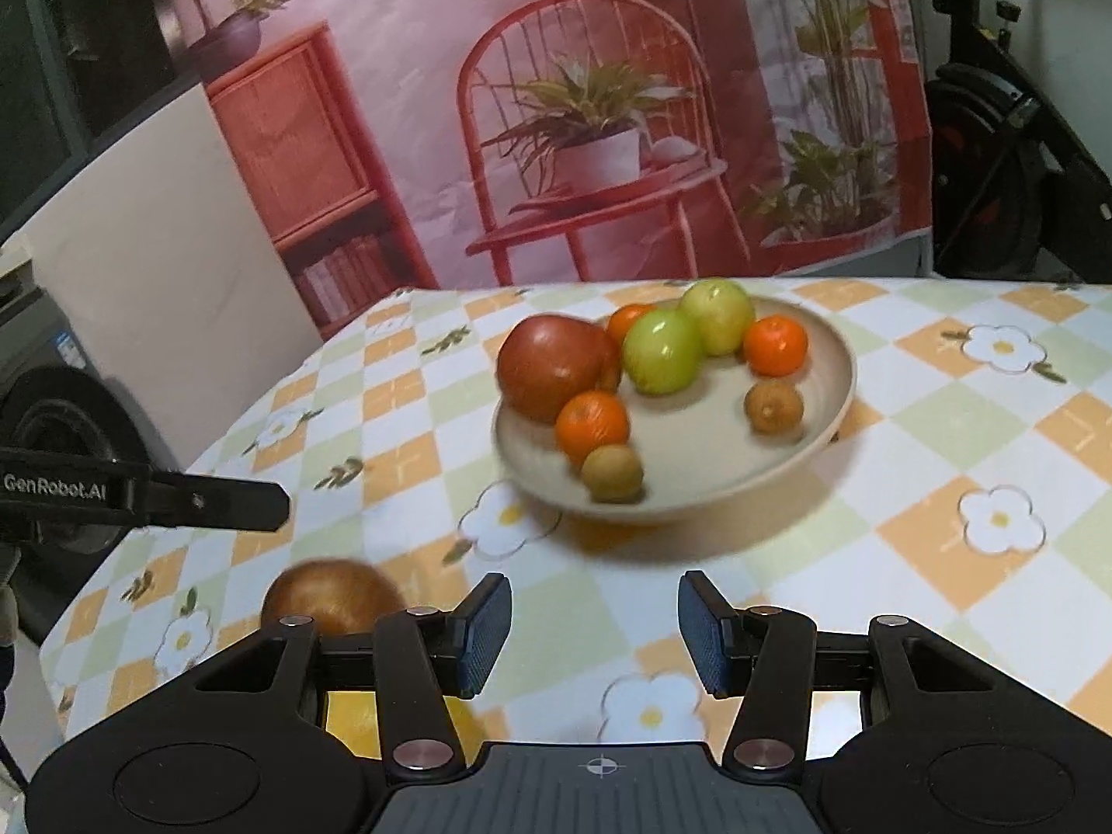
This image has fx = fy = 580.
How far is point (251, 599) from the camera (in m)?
0.297
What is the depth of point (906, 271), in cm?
112.6
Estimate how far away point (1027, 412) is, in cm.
23.6
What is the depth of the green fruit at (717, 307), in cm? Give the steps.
Actual span: about 4.5 cm
Edges: (701, 281), (740, 345)
Span in the image = sqrt((740 - 701)^2 + (345 - 281)^2) = 75 px
Distance = focal length * actual span / span in the image = 580 * 4.5 / 75 = 34.8 cm
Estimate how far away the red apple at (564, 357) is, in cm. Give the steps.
Actual span: about 6.6 cm
Edges: (500, 391), (608, 335)
Span in the image = sqrt((608 - 500)^2 + (391 - 335)^2) = 122 px
Distance = focal length * actual span / span in the image = 580 * 6.6 / 122 = 31.4 cm
